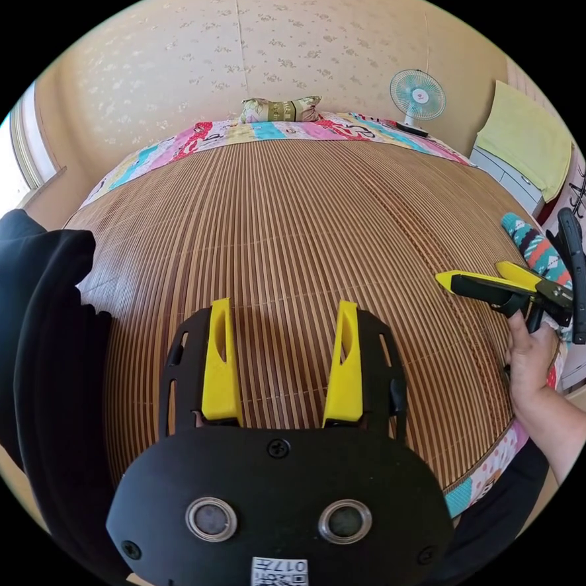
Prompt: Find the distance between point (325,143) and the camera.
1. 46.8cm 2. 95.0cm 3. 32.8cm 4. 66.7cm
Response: 1. 46.8cm

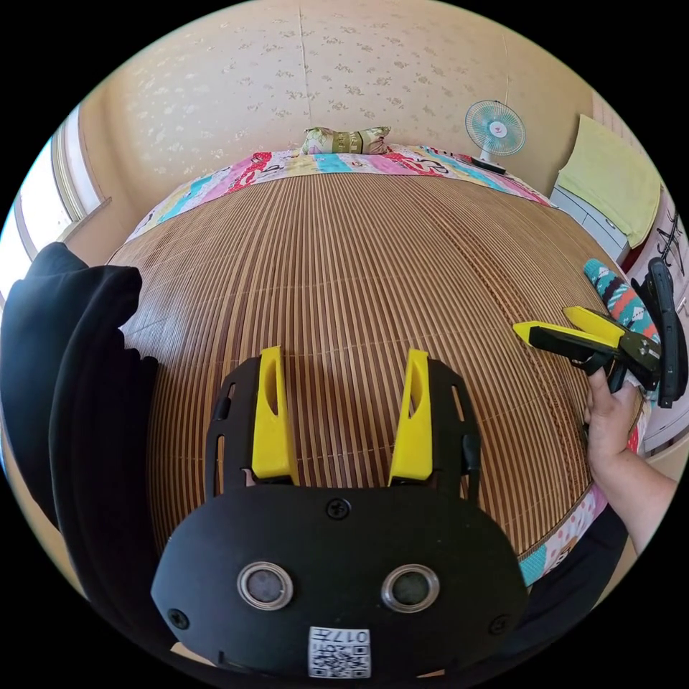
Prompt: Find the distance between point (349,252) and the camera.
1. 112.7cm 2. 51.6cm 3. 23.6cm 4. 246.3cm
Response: 3. 23.6cm

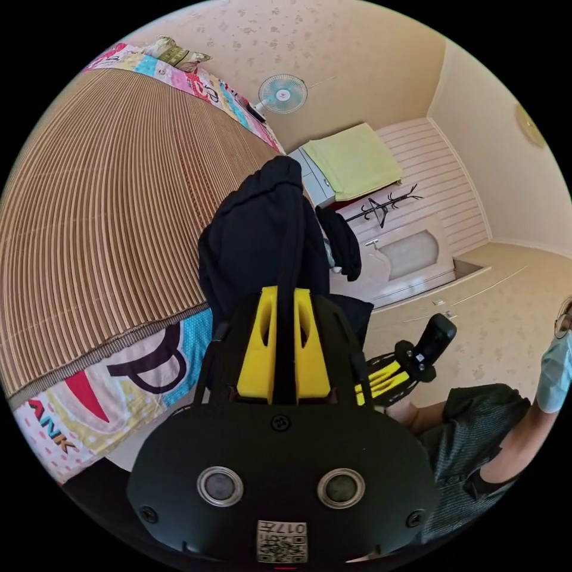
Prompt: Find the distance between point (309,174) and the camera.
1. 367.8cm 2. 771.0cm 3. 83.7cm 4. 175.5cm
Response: 4. 175.5cm

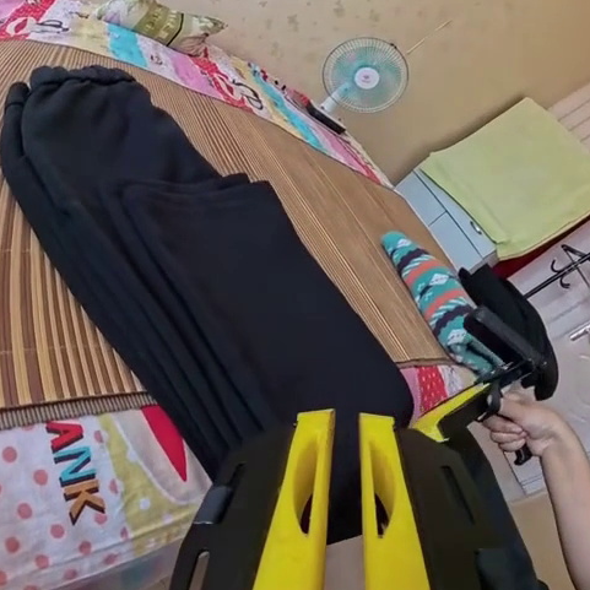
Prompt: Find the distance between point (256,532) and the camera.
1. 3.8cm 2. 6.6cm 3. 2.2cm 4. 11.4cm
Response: 2. 6.6cm

